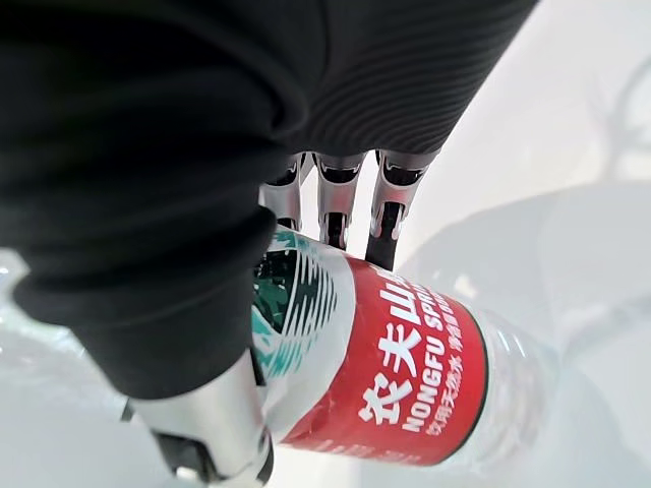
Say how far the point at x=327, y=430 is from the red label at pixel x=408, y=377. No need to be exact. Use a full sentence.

Going straight from the point at x=327, y=430 to the red label at pixel x=408, y=377 covers 3 centimeters.

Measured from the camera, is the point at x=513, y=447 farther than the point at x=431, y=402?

Yes

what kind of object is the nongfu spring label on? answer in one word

bottle

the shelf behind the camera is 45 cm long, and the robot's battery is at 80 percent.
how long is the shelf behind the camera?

45 cm

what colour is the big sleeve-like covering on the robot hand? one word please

black

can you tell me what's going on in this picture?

a robot hand with metal fingers is at a clear plastic water bottle with a label, over a pale, shiny surface.

